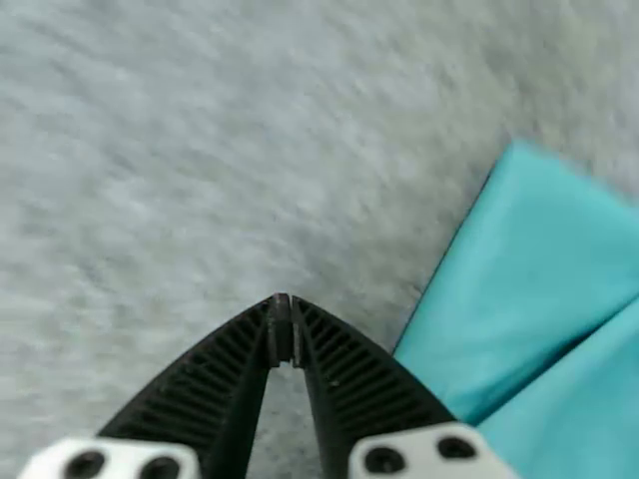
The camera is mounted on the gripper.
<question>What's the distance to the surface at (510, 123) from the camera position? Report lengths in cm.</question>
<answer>13.9</answer>
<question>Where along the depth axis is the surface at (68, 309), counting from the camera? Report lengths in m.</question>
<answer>0.128</answer>
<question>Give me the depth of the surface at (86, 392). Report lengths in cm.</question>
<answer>13.3</answer>
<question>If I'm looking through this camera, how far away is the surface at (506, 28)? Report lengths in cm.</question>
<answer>13.4</answer>
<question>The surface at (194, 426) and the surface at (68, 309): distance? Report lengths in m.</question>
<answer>0.066</answer>
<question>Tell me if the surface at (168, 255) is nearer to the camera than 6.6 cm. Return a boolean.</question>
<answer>false</answer>
